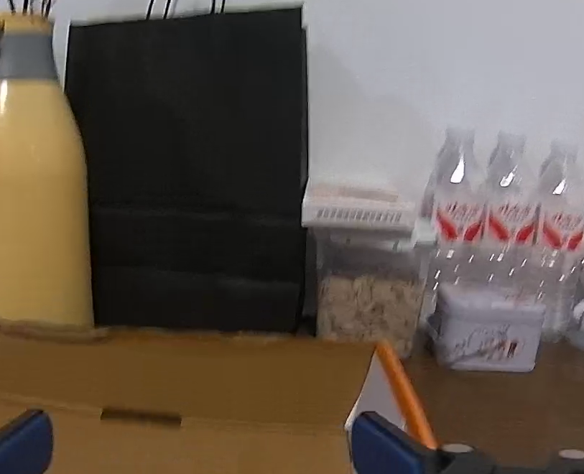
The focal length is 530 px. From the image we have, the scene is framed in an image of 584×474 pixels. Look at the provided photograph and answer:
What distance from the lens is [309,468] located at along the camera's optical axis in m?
0.311

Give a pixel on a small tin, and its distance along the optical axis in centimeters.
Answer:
[485, 333], 47.5 centimeters

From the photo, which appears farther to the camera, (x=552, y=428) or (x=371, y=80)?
(x=371, y=80)

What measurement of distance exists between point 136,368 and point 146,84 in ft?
0.958

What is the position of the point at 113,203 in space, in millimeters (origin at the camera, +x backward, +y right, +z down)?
(-523, -181, -36)

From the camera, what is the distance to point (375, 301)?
1.599ft

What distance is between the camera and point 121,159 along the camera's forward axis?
517 millimetres

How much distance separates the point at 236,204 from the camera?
1.646 ft

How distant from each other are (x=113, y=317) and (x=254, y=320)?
0.497 feet

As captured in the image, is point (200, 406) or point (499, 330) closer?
point (200, 406)

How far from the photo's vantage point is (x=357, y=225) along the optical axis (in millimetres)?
450

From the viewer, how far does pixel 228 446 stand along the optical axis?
32.9 centimetres

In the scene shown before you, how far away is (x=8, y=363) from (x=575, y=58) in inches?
26.12

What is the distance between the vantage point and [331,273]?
1.626 feet

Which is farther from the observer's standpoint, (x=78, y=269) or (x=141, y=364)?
(x=78, y=269)

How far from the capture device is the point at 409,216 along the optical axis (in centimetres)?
45.0

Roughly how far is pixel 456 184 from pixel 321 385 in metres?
0.306

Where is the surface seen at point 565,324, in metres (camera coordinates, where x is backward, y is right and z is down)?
(-0.570, 0.329, 0.093)
